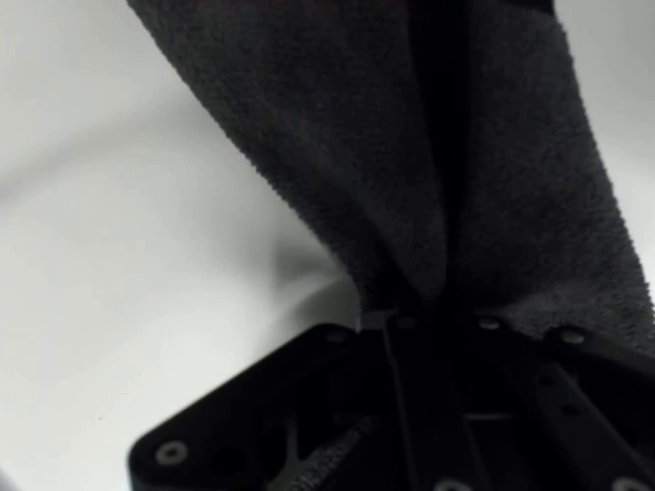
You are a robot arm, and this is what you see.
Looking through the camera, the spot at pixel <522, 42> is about 14.6 cm away.
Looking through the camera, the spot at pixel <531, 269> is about 15.1 cm away.
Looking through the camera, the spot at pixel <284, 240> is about 17.1 cm away.
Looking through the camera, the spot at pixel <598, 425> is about 8.4 cm away.
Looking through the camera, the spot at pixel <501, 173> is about 15.1 cm away.
